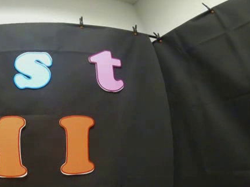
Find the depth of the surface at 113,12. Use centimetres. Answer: 168.4
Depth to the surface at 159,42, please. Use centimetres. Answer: 131.3
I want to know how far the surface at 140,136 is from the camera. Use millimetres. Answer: 966
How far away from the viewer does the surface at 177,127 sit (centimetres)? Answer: 103.3
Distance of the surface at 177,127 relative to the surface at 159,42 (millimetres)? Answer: 680
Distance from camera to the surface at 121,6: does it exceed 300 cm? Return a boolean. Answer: False
